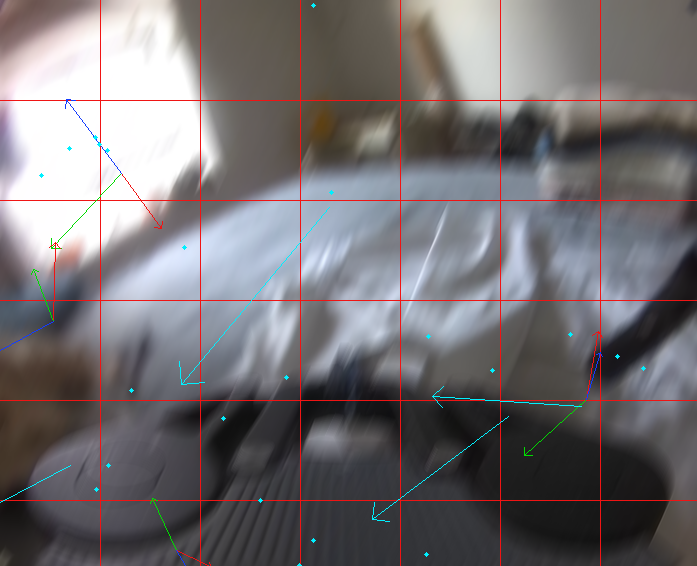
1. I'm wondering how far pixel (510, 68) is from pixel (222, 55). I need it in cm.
183.0
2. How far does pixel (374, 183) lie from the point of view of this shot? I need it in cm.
101.8
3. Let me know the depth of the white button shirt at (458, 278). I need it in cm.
36.5
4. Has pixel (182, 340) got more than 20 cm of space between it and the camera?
yes
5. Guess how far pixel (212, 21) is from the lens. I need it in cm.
156.7
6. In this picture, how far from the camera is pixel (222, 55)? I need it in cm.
170.2
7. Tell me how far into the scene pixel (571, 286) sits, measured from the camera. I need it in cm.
29.7
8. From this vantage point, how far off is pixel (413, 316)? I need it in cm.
34.1
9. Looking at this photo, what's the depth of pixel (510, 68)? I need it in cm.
134.4
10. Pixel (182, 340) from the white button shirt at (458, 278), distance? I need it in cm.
41.2
